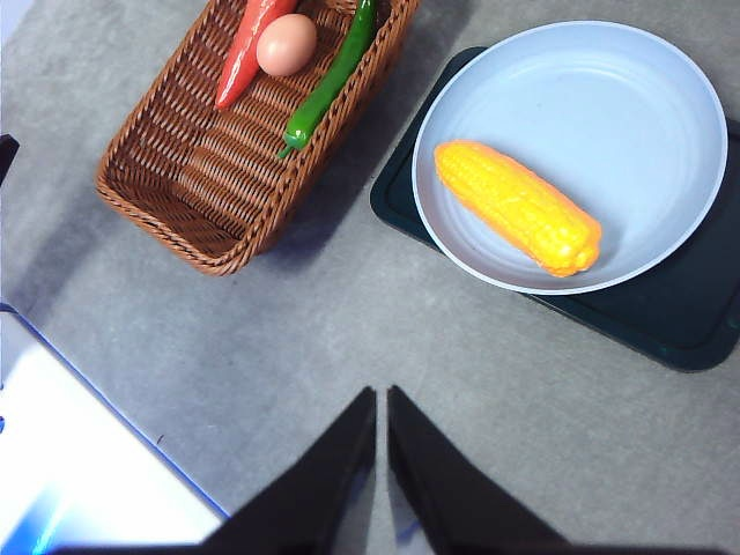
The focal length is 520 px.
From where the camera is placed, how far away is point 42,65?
2.119 feet

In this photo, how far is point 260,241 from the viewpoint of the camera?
1.239ft

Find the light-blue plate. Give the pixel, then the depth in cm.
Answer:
[648, 80], 35.7 cm

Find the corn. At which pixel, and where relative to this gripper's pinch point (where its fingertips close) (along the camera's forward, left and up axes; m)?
[517,205], offset (0.207, -0.087, 0.074)

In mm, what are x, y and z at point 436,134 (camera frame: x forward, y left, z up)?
(389, -43, 105)

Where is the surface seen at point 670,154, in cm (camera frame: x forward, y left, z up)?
(34.5, -19.1, 8.0)

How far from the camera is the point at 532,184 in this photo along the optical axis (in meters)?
0.334

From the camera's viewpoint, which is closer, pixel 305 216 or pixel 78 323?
pixel 305 216

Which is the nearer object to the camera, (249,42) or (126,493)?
(126,493)

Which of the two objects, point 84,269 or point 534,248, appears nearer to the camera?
point 534,248

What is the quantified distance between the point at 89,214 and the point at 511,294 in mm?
433

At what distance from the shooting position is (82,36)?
633mm

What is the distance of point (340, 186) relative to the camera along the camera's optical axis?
17.21 inches

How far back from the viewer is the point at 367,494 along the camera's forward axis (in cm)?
10.1

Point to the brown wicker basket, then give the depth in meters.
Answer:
(174, 174), 0.494 meters

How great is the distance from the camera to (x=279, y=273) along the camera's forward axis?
43.4cm

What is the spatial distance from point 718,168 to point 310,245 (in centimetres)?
28.8

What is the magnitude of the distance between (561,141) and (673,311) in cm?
14.0

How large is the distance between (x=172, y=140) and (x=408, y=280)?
266 millimetres

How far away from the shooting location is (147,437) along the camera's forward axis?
0.434m
